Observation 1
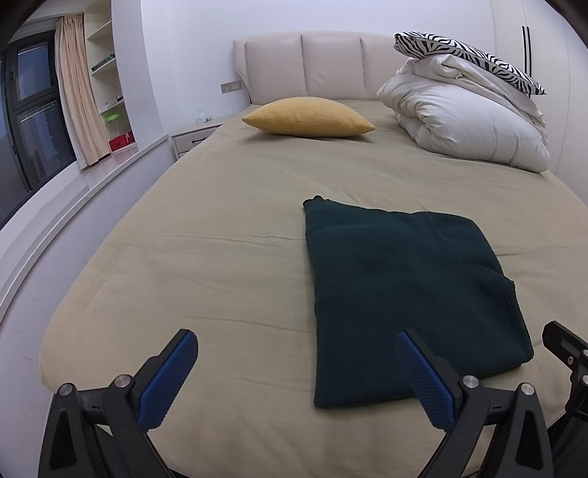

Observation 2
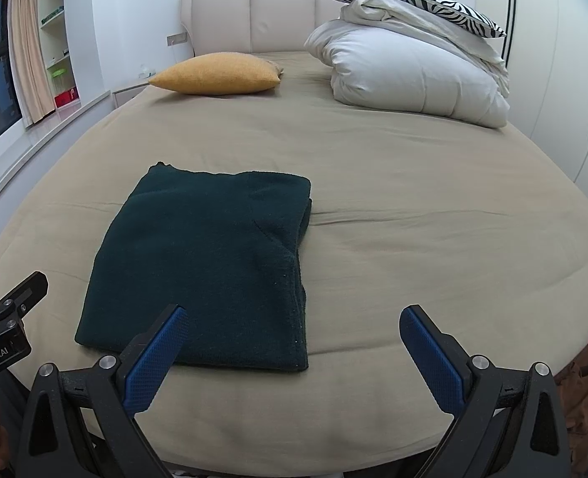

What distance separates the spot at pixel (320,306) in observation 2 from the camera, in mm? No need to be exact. 240 millimeters
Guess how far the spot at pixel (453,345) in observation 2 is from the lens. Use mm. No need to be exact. 77 millimeters
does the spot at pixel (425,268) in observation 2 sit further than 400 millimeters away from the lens No
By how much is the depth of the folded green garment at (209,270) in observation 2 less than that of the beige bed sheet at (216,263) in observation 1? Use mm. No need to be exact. 86 millimeters
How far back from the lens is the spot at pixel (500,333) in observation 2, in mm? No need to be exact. 206 millimeters
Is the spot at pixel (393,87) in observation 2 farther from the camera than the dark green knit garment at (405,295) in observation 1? Yes
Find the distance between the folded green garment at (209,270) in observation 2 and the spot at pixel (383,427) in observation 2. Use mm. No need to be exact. 210 millimeters
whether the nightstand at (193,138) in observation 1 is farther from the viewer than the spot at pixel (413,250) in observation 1 Yes
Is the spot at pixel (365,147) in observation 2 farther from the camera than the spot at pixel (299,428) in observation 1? Yes
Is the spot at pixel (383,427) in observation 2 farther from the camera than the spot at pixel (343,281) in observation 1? No
